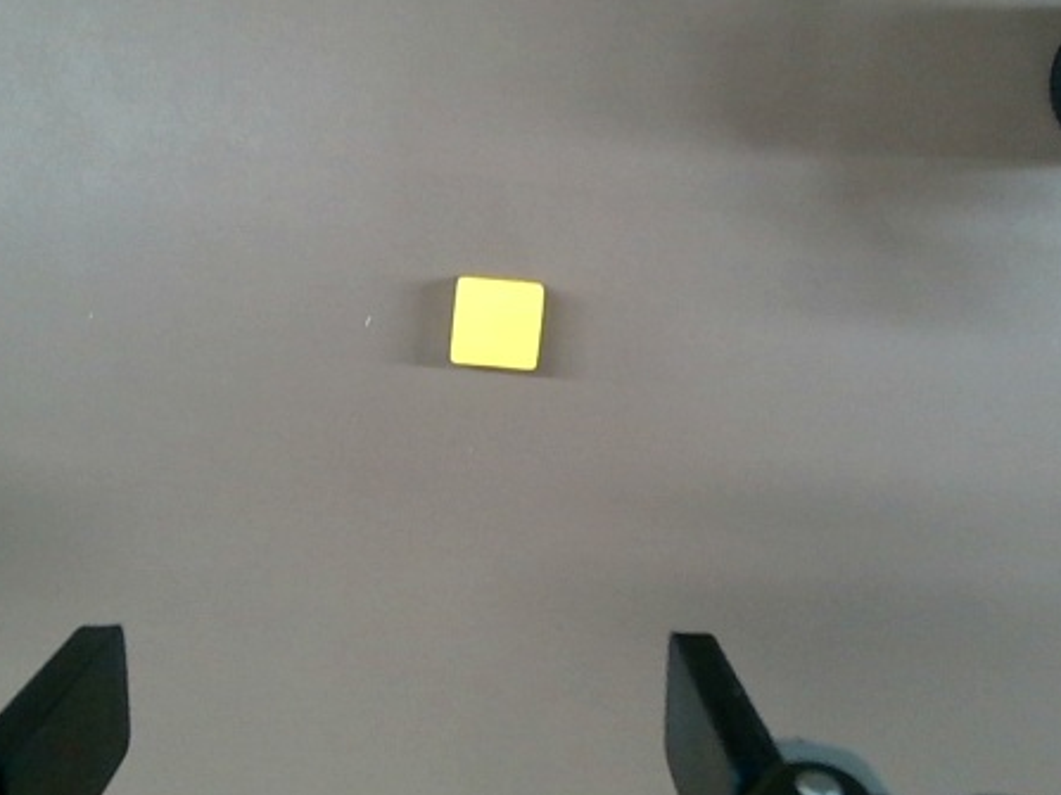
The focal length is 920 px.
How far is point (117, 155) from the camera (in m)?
0.56
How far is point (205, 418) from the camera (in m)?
0.58
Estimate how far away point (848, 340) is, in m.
0.57
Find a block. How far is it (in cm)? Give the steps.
Position in the image: (499, 312)
Edges: (455, 319), (543, 327)
Size in pixels = sqrt((543 - 455)^2 + (327 - 319)^2) = 88 px
Real size: about 5.0 cm
Distance = focal length * real size / size in pixels = 920 * 5.0 / 88 = 52.3 cm
